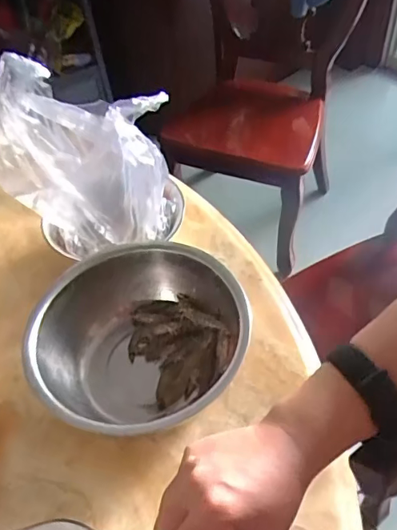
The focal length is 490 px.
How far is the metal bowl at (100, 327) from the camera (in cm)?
50.0
